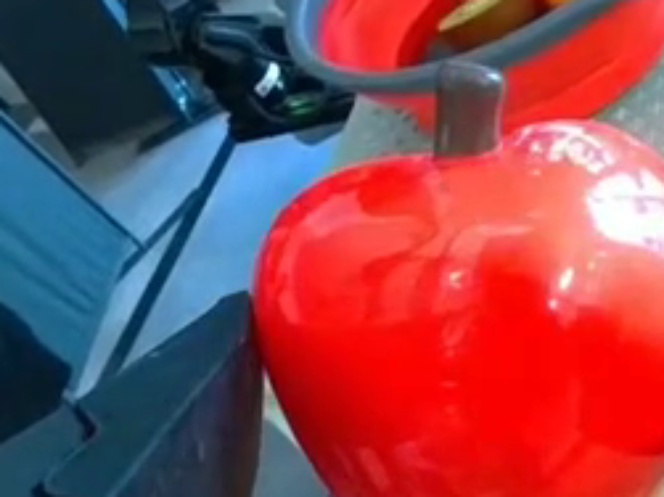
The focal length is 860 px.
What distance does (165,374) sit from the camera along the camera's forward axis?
83 mm

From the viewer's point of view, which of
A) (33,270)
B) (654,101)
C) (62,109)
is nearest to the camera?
(654,101)

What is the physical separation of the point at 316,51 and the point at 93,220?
2.164 m

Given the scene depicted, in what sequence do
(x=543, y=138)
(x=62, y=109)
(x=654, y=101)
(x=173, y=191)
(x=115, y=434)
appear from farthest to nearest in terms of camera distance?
1. (x=62, y=109)
2. (x=173, y=191)
3. (x=654, y=101)
4. (x=543, y=138)
5. (x=115, y=434)

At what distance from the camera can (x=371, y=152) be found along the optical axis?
447 millimetres

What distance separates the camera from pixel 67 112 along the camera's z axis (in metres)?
3.225

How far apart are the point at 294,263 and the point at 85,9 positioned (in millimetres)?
2947

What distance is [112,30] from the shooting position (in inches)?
112.52

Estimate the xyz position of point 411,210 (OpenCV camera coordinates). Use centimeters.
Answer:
(0.9, -0.4, 9.0)

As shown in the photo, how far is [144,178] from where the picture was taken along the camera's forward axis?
2946 mm

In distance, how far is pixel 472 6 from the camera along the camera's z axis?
0.412m

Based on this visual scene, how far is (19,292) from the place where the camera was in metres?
2.169

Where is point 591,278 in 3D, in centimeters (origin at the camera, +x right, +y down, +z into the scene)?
(2.5, 0.3, 8.2)

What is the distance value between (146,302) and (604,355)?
7.899ft

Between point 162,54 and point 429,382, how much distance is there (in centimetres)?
70.7

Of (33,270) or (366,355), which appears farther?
(33,270)

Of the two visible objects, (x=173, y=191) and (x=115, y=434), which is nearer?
(x=115, y=434)

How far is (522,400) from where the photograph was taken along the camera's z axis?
0.085 metres

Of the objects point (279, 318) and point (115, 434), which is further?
point (279, 318)

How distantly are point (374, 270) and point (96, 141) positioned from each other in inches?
132.79

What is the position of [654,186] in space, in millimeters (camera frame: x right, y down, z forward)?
(35, -7, 90)

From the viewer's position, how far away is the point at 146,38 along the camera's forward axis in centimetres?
74.3

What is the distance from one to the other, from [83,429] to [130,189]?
9.705 ft
